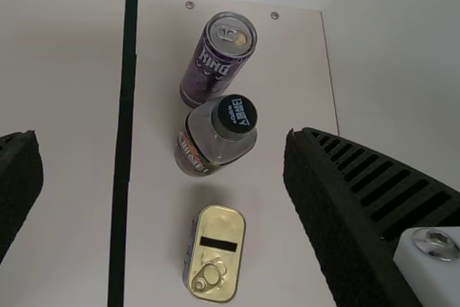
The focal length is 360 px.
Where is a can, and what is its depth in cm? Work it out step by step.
Pixel: (219, 59)
Edges: (196, 46), (235, 75)
Apparent size = √((235 − 196)² + (75 − 46)²) = 49 px
Actual size ≈ 5.4 cm
Depth = focal length × actual size ÷ apparent size = 360 × 5.4 ÷ 49 = 39.7 cm
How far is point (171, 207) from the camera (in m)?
0.446
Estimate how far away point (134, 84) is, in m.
0.491
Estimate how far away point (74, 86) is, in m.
0.472
